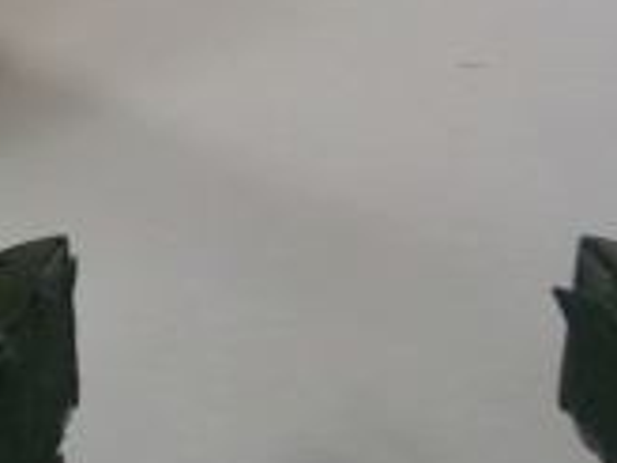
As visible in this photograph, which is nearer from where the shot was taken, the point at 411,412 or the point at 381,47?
the point at 411,412

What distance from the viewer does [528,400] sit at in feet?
0.50

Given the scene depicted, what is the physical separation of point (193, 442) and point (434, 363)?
0.05m

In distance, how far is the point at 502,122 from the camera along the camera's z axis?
0.20 meters

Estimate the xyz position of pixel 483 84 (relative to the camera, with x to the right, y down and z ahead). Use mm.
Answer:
(44, -37, 212)

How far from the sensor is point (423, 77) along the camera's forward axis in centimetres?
21.4

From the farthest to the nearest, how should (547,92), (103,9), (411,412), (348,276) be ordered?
(103,9) → (547,92) → (348,276) → (411,412)

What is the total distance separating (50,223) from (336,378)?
7.5 cm

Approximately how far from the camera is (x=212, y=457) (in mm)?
145

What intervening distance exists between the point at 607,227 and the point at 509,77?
0.05 metres

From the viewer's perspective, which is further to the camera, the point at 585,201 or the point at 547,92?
the point at 547,92

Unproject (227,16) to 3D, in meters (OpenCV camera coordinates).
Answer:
(-0.023, -0.061, 0.233)

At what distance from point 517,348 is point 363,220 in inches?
1.72

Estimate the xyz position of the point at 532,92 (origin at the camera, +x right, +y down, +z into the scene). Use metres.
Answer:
(0.056, -0.035, 0.210)

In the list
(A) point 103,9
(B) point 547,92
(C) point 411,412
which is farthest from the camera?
(A) point 103,9

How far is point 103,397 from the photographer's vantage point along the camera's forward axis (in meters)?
0.15

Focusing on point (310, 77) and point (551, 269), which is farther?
point (310, 77)

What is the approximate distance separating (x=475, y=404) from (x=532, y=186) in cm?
5.9

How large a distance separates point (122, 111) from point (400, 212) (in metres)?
0.08

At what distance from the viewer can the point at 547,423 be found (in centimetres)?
14.9

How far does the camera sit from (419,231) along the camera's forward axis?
180 millimetres

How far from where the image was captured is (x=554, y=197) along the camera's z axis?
186mm

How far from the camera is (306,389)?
0.15m
